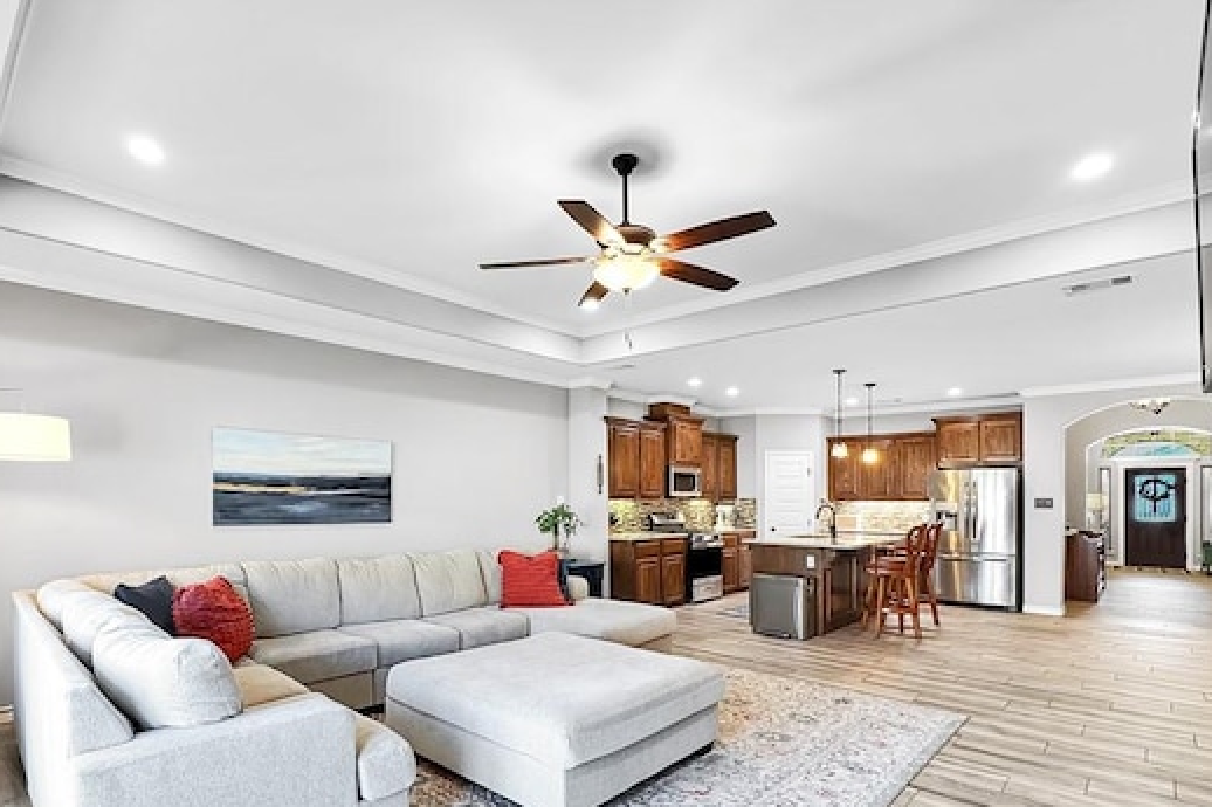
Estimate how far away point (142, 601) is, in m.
3.389
